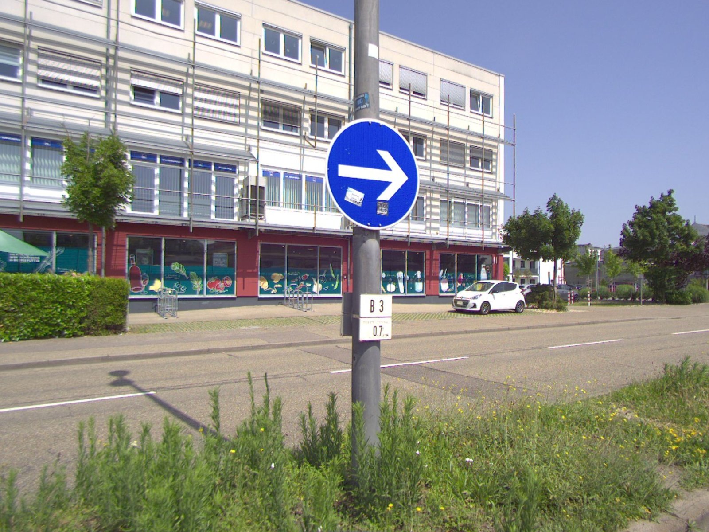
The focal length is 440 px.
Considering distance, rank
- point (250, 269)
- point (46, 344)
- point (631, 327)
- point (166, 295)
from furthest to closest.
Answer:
point (250, 269), point (166, 295), point (631, 327), point (46, 344)

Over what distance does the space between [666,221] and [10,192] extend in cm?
3408

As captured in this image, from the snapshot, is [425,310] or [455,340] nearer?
[455,340]

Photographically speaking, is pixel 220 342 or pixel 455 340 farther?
pixel 455 340

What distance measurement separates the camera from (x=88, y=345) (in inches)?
378

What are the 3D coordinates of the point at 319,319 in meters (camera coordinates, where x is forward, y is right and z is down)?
(15.13, -1.23, 1.78)

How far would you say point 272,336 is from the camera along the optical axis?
11059 mm

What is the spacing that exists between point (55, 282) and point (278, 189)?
37.0 feet

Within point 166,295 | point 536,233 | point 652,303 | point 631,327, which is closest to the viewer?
point 631,327

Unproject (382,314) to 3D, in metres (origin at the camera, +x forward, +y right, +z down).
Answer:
(17.09, 1.08, 1.81)

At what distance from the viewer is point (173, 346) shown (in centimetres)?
970

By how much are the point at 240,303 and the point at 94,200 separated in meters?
8.36

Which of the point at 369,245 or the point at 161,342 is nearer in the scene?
the point at 161,342

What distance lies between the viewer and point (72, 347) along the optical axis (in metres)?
9.30

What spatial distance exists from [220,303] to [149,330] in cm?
718

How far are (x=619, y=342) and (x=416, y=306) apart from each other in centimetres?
1053

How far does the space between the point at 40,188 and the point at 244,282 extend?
8.22m

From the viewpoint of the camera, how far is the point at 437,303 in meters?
22.3

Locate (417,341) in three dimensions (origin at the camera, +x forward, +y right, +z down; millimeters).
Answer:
(10900, 1565, 1817)

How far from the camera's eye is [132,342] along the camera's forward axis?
1014 cm

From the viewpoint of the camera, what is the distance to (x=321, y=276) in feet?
71.0

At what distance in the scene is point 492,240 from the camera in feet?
86.5

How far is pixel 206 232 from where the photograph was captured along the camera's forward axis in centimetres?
1873
